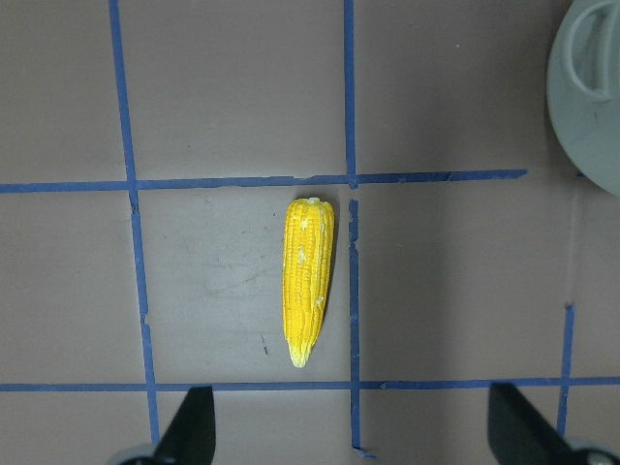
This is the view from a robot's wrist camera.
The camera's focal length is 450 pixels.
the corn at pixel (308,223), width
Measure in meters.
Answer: 0.047 meters
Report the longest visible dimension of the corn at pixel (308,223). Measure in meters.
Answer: 0.182 meters
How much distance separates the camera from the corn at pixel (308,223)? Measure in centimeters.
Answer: 43.8 centimeters
